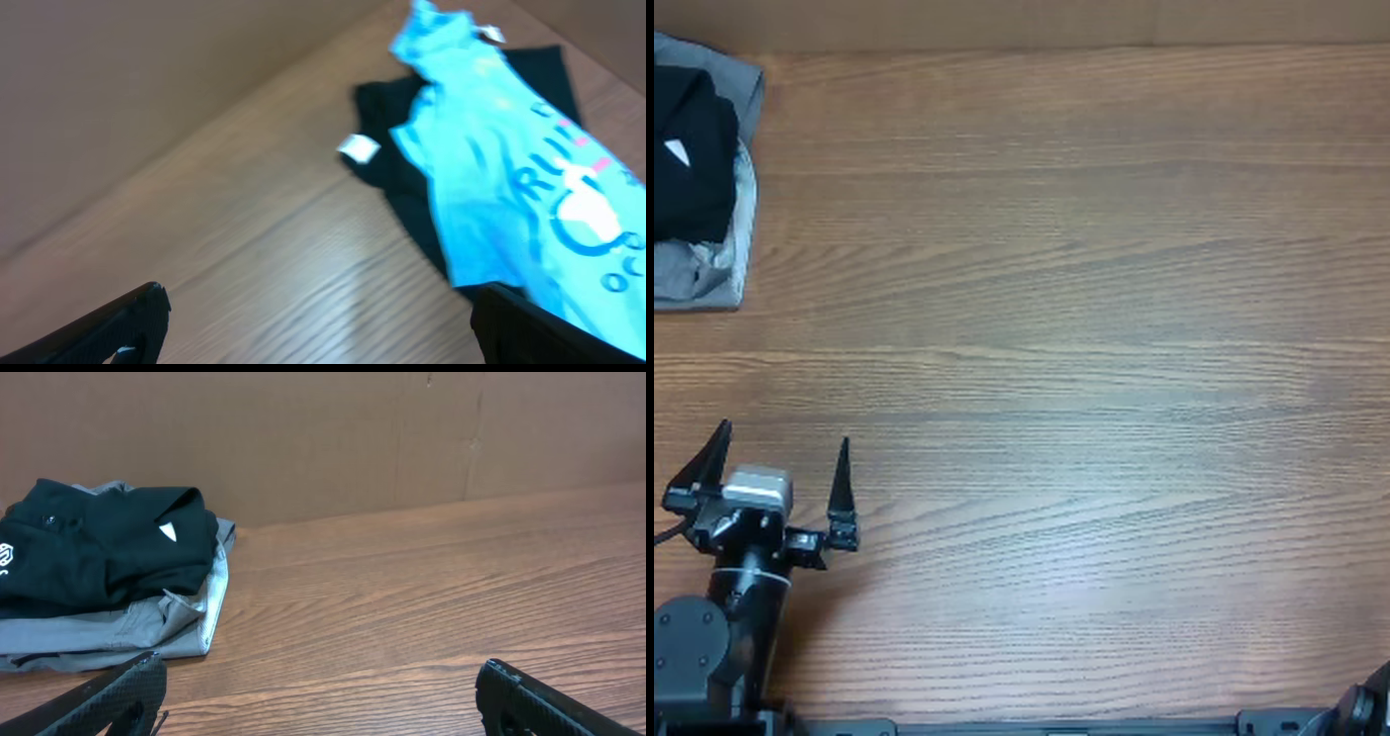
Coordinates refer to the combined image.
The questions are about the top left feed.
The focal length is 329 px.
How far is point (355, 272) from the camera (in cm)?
32.5
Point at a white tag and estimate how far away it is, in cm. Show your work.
Position in the image: (355, 149)
Endpoints: (345, 139), (372, 156)
Apparent span = √((372 - 345)² + (156 - 139)²) = 32 px
Actual span ≈ 3.5 cm
Depth = focal length × actual span / apparent span = 329 × 3.5 / 32 = 36.0 cm
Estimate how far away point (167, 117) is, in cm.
38.0
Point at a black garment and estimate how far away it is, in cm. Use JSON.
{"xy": [389, 166], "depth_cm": 34.0}
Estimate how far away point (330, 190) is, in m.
0.36
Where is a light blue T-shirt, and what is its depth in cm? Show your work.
Position in the image: (495, 192)
Endpoints: (447, 265), (579, 128)
Apparent span = √((579 - 447)² + (265 - 128)²) = 190 px
Actual span ≈ 17.9 cm
Depth = focal length × actual span / apparent span = 329 × 17.9 / 190 = 31.0 cm
